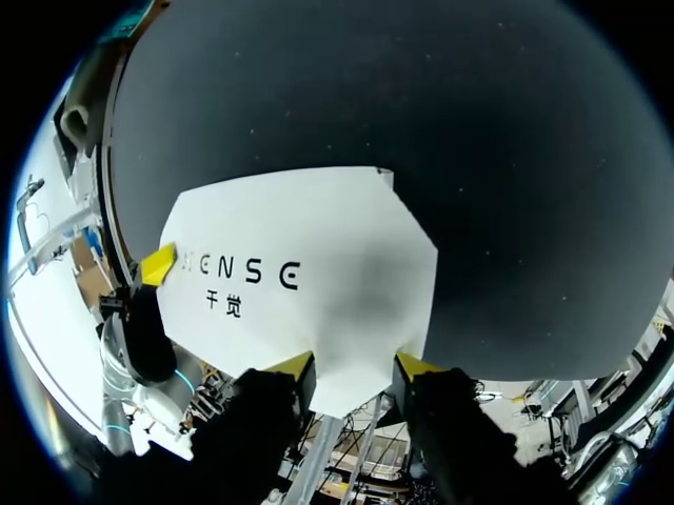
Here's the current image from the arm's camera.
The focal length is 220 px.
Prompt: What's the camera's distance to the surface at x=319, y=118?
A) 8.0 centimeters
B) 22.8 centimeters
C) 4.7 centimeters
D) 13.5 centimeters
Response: D

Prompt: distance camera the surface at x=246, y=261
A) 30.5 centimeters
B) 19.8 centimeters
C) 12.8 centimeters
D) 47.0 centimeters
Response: C

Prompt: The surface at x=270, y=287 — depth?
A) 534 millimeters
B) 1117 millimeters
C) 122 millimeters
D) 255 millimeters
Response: C

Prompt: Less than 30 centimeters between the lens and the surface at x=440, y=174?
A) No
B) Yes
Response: B

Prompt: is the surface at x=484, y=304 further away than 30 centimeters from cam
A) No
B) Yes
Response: A

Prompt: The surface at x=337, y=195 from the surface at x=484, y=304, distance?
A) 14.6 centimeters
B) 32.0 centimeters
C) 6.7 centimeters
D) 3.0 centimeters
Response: A

